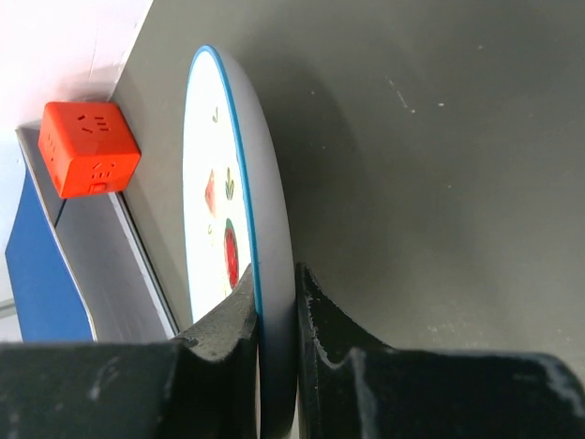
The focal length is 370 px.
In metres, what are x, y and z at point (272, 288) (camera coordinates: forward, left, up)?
(0.098, 0.005, -0.018)

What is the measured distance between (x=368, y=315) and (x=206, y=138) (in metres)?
0.14

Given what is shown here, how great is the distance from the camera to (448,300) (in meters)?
0.16

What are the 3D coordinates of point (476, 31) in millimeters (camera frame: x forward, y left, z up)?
(135, -68, 70)

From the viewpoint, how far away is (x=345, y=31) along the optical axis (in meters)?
0.17

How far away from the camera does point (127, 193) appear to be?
0.36 m

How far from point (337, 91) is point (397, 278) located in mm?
95

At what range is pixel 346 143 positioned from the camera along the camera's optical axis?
7.16 inches

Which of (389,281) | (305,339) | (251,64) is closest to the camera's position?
(305,339)

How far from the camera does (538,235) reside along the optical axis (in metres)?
0.14

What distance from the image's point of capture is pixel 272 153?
112 millimetres

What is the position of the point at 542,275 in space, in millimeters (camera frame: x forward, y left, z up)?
(136, -93, -21)

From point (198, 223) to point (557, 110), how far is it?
0.21 metres

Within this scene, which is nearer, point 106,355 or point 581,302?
point 106,355

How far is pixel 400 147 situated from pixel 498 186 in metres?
0.04

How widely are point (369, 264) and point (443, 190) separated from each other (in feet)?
0.17

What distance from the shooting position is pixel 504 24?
129mm

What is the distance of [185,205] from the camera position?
10.42 inches

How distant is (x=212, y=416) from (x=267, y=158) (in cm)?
7.6

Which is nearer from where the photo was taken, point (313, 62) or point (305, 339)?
point (305, 339)

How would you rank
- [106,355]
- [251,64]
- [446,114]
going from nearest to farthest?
[106,355] → [446,114] → [251,64]

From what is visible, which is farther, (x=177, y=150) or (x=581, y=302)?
(x=177, y=150)

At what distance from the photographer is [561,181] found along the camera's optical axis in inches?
5.00
